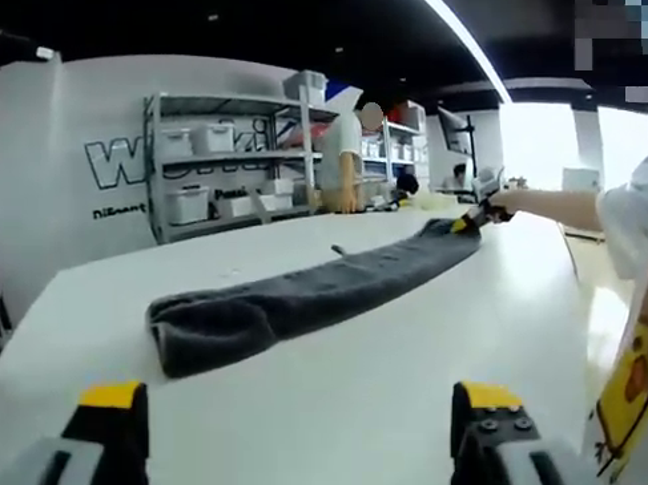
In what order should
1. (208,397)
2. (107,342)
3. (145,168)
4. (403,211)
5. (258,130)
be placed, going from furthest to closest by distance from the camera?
(258,130), (145,168), (403,211), (107,342), (208,397)

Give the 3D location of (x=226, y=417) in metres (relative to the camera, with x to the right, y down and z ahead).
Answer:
(-0.073, 0.132, 0.173)

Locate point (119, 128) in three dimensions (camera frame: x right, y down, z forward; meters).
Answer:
(-1.852, -1.091, 1.911)

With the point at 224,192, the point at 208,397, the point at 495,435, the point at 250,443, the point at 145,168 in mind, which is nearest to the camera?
the point at 495,435

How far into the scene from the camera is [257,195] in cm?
252.9

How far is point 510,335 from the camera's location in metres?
0.251

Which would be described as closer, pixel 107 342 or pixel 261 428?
pixel 261 428

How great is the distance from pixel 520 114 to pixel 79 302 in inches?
255.70

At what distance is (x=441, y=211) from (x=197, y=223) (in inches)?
72.71

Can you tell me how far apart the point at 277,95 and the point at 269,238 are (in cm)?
301.0

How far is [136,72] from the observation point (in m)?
1.958

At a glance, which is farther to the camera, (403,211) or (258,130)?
(258,130)

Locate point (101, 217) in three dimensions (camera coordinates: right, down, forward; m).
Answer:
(-1.880, -0.251, 1.835)

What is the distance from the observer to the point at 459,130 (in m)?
2.181

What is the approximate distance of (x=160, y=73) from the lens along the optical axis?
2153 mm

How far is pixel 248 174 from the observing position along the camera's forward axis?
2.823 meters

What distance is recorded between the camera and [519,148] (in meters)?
4.422

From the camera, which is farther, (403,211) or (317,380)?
(403,211)

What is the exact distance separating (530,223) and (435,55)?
402.4cm

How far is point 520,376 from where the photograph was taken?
7.19 inches

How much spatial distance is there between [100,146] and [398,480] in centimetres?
279.8

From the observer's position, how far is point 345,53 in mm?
3610

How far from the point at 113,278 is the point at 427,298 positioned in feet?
2.297
